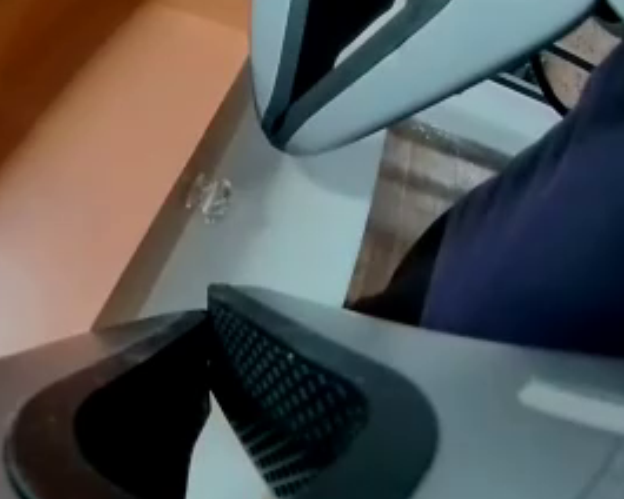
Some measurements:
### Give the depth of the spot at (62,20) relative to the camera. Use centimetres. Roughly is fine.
14 centimetres

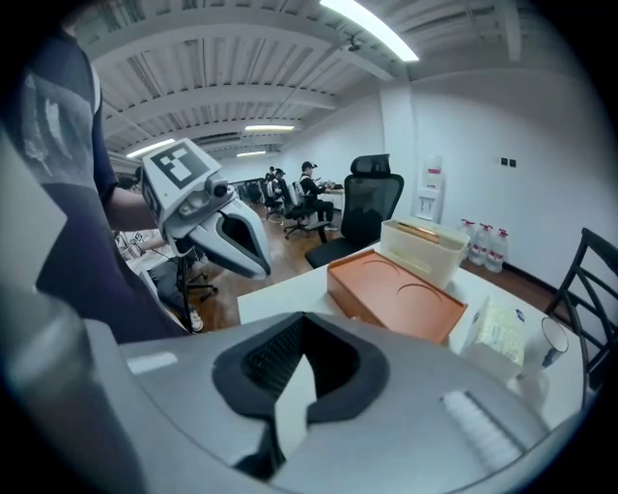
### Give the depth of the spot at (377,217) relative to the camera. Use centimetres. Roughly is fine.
104 centimetres

